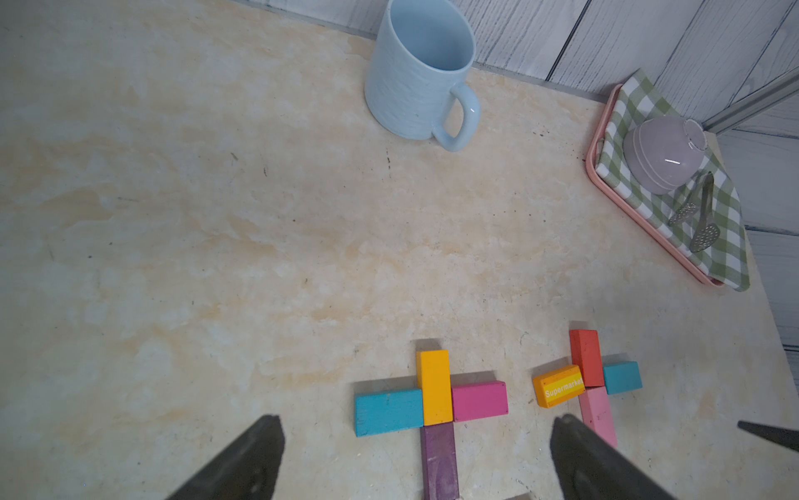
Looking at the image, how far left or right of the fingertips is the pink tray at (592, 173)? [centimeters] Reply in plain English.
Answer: The off-center distance of the pink tray at (592, 173) from the gripper centerline is 26.9 centimeters right.
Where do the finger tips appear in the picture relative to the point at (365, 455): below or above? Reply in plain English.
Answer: In the picture, the finger tips are above the point at (365, 455).
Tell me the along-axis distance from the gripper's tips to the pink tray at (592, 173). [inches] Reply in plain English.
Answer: Only counting the approach direction, the pink tray at (592, 173) is forward of the fingertip plane by 13.9 inches.
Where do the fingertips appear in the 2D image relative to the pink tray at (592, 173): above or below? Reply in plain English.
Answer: The fingertips appear below the pink tray at (592, 173) in the 2D image.
